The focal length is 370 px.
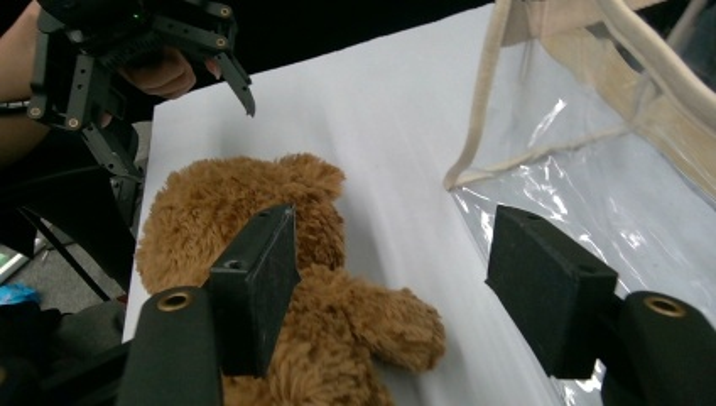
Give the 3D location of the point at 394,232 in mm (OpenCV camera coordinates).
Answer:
(33, 27, 329)

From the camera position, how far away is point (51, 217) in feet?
1.487

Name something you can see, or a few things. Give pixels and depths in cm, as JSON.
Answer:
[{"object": "bag", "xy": [608, 170], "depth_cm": 33.4}, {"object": "bear", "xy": [220, 210], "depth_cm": 21.0}]

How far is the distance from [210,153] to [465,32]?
372 mm

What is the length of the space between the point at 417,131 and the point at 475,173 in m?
0.086

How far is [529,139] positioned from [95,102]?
370 mm

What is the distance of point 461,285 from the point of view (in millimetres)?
290

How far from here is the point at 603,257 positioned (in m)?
0.285

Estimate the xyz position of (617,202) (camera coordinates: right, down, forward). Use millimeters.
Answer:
(223, -1, 313)

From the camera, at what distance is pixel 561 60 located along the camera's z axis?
0.438 metres

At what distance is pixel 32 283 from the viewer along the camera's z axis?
121.4cm

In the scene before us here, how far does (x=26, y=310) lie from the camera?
39.0 centimetres

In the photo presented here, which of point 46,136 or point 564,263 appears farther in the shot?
point 46,136

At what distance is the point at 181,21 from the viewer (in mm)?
253

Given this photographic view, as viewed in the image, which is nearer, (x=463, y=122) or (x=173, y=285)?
(x=173, y=285)

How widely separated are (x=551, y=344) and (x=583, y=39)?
50.7 centimetres

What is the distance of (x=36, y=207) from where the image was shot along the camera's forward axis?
1.414ft

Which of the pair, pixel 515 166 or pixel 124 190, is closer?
pixel 515 166
